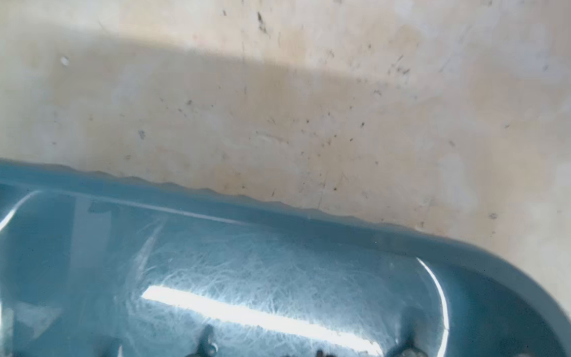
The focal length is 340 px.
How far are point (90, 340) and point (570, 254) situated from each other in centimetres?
22.0

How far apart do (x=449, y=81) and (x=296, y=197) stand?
8.0cm

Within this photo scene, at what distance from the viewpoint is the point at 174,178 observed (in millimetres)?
157

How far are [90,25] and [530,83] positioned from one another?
0.617 feet

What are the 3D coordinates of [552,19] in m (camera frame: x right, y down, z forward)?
(0.107, -0.060, 0.127)

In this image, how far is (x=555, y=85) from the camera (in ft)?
0.429

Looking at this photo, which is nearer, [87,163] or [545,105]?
[545,105]

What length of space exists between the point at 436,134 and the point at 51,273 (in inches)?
7.27

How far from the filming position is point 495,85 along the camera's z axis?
13.4cm

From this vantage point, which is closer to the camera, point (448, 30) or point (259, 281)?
point (448, 30)

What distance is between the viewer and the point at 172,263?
161 millimetres

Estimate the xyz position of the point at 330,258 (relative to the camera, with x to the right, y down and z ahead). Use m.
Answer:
(0.020, 0.032, 0.150)

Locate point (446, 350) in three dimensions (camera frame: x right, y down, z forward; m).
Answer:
(0.071, 0.070, 0.149)

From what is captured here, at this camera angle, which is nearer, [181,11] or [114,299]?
[181,11]

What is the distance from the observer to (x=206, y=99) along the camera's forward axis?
0.492ft

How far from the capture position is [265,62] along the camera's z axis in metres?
0.144

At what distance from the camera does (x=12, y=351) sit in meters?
0.178

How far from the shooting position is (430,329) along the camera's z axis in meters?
0.149

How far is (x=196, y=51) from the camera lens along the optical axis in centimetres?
14.7

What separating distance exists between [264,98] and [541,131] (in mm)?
117

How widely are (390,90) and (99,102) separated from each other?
5.05 inches
